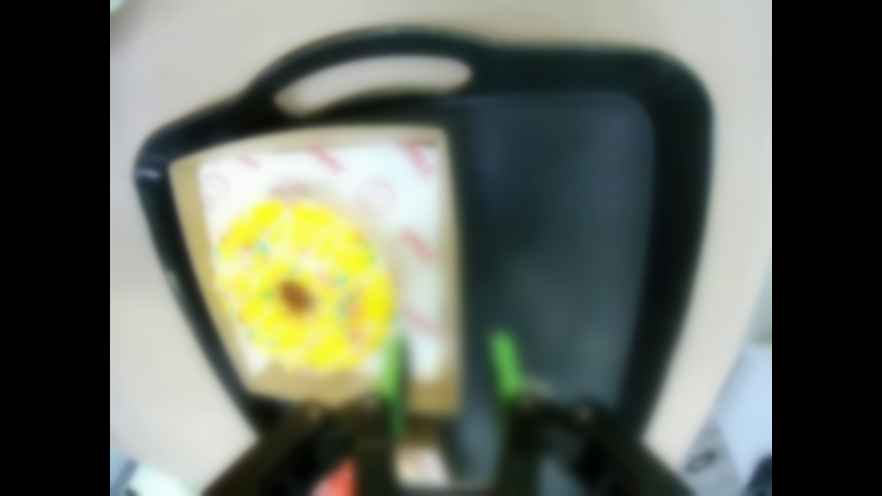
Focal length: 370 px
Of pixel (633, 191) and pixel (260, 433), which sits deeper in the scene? Pixel (260, 433)
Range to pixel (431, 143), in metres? 0.148 metres
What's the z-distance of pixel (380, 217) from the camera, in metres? 0.158 metres
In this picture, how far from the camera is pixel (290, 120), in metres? 0.156 metres
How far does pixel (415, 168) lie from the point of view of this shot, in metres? 0.152 metres
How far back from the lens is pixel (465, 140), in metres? 0.158 metres
